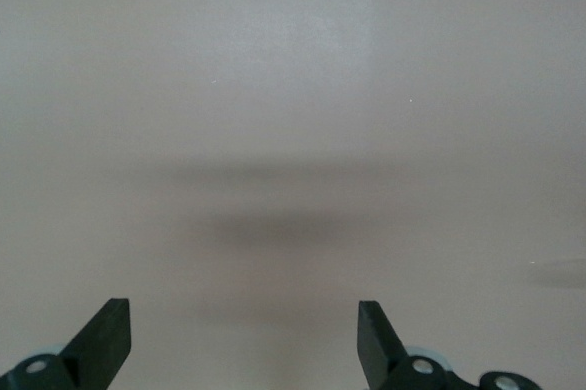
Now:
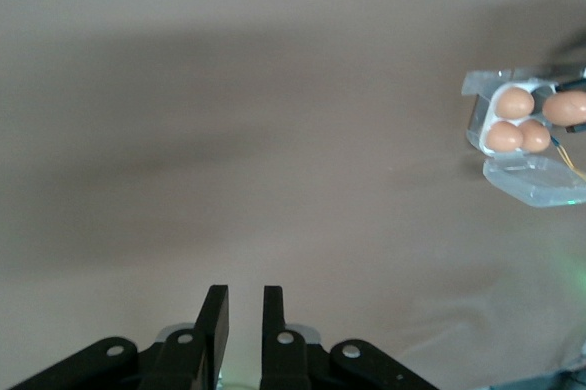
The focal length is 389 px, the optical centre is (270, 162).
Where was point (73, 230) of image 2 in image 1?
[254, 278]
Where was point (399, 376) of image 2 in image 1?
on the gripper
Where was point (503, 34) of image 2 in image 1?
out of view
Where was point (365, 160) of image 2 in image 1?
[509, 251]
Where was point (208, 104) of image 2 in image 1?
[375, 187]
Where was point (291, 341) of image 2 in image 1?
on the gripper
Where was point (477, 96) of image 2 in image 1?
out of view
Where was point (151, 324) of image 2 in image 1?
[295, 383]
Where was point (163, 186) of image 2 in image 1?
[330, 251]
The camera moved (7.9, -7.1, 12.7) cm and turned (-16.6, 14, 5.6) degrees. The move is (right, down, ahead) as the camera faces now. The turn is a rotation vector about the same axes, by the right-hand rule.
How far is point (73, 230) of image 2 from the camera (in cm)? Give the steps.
Same point in image 1: (254, 278)
Lens distortion: small
With the camera's turn undone = (254, 278) rotated by (16.6, -14, -5.6) degrees = (164, 169)
Shift in x = 164 − 73 = 91 px
Pixels from centre = 164 − 270 = -106 px
Depth = (focal length × move right − pixels from centre × move ahead) ÷ shift = (389 × 7.9 − (-106) × 12.7) ÷ 91 = (3073.1 − (-1346.2)) ÷ 91 = 4419.3 ÷ 91 = 48.6 cm
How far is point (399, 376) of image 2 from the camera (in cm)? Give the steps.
Same point in image 1: it moves with the camera, so can't triangulate
Depth by eye ≈ 9.8 cm
